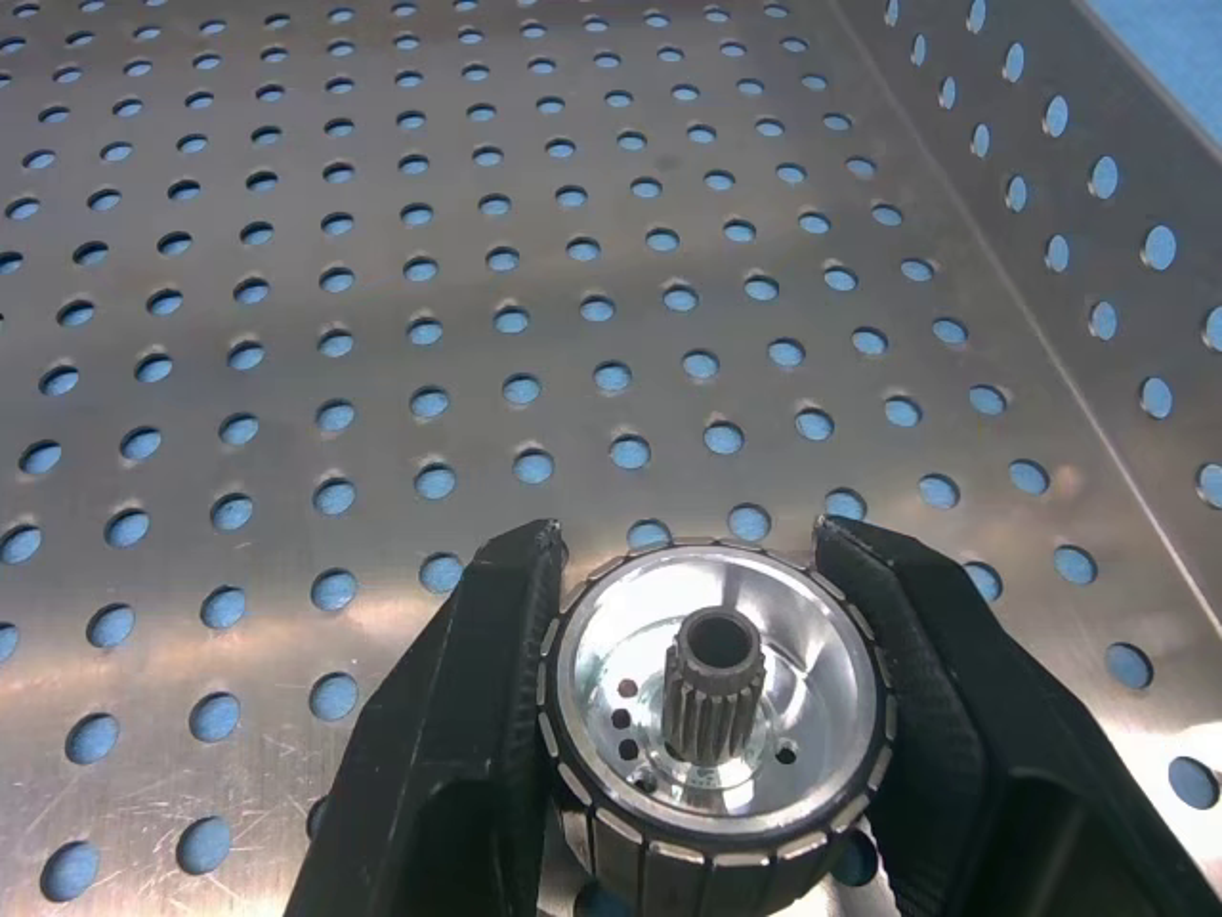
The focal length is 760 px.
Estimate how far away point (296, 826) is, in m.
0.103
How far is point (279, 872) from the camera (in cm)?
9.9
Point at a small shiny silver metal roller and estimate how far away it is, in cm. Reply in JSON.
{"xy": [716, 725], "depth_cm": 7.0}
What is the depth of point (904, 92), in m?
0.186
